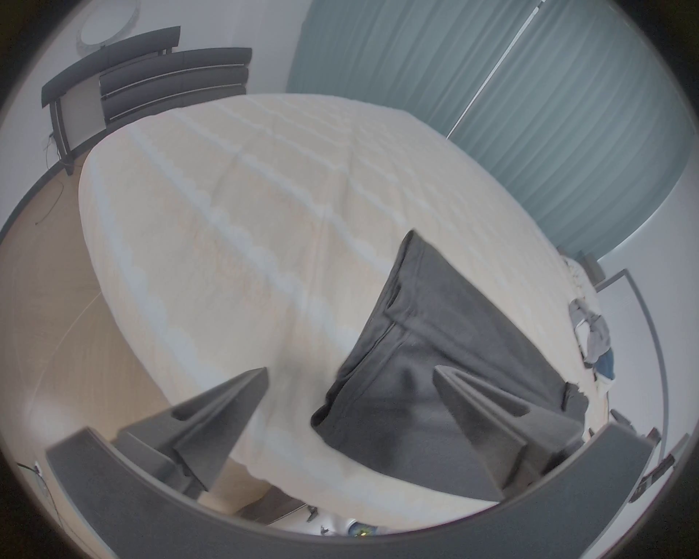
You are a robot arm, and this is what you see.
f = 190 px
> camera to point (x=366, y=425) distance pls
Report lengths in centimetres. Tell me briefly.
Measured from the camera, point (x=366, y=425) is 9.3 centimetres away.
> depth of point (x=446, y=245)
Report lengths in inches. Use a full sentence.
From where the picture was taken, point (x=446, y=245) is about 8.9 inches away.
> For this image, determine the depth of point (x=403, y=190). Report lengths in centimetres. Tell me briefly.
Along the camera's viewing axis, point (x=403, y=190) is 25.3 centimetres out.
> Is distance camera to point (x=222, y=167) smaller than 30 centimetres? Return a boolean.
True
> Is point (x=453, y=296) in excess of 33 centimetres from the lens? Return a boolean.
False
